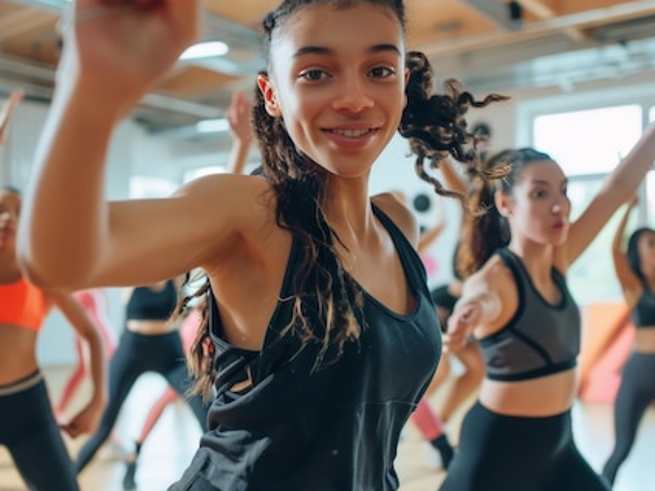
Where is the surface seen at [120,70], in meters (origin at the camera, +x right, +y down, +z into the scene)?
(-0.15, -0.13, 0.61)

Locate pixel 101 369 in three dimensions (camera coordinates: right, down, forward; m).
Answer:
(-0.76, 0.42, 2.77)

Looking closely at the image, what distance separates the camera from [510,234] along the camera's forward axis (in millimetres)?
2796

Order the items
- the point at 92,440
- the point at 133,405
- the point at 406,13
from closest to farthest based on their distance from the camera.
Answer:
the point at 406,13, the point at 92,440, the point at 133,405

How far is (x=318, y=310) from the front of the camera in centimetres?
106

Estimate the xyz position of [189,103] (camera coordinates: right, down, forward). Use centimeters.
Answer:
(-172, -177, 1030)

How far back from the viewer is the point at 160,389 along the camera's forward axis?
9.22 metres

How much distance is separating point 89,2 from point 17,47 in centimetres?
984

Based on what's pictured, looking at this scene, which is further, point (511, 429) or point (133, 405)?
point (133, 405)

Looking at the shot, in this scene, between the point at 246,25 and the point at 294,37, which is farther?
the point at 246,25

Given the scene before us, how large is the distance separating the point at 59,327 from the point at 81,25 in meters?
10.7

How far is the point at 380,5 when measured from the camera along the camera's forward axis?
1.18 m

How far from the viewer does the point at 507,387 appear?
2.32 m

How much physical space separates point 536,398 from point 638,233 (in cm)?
264

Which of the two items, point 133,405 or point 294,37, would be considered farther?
point 133,405

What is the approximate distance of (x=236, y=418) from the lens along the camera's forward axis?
111 cm

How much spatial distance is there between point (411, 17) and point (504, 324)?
4.00 feet

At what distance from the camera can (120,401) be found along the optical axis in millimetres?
4278

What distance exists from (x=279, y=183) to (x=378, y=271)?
21cm

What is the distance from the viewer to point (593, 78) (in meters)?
8.43

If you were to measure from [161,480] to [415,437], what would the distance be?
2.17 m

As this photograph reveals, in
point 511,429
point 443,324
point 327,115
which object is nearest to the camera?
point 327,115

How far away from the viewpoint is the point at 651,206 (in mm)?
8637
